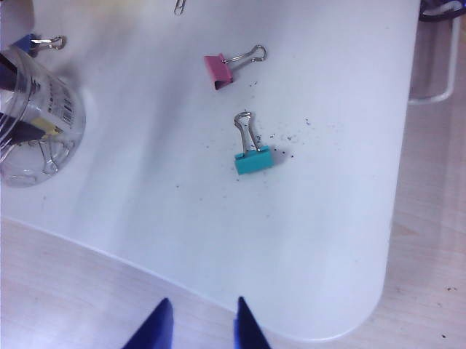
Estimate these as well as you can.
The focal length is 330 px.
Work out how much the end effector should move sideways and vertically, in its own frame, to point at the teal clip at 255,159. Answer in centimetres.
Right by 1.8 centimetres and down by 2.9 centimetres
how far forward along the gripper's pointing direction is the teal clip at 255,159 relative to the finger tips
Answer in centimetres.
13.8 centimetres
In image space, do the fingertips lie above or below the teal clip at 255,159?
Below
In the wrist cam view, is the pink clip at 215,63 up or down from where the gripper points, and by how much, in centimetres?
Up by 1.9 centimetres
